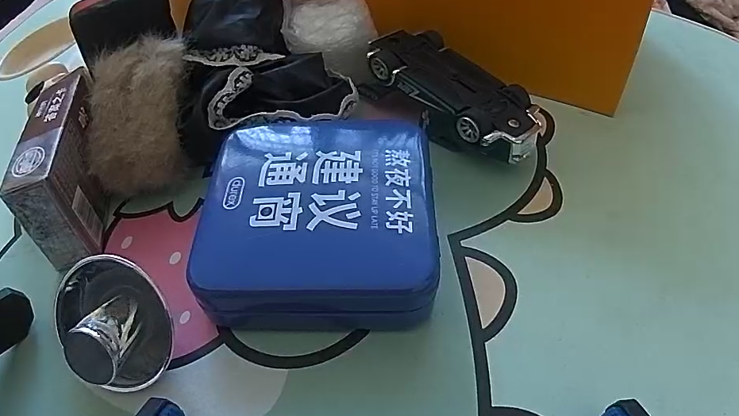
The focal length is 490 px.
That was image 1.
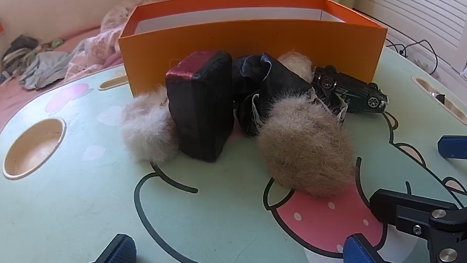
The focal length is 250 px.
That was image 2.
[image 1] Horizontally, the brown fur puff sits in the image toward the left.
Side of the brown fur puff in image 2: right.
